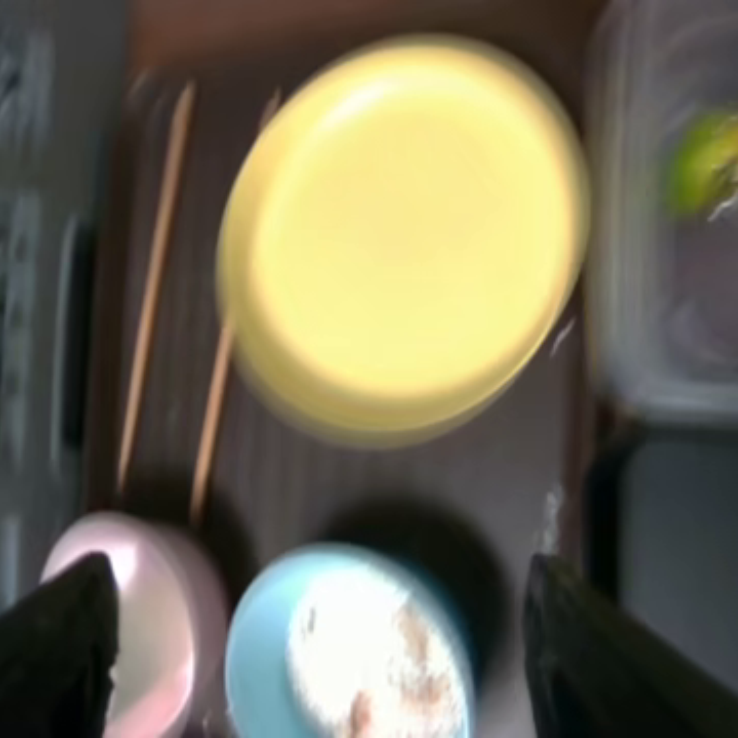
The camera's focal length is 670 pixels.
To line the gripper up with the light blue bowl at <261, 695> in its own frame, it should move 3 cm to the left and 21 cm down.
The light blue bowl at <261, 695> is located 27 cm from the end effector's fingertips.
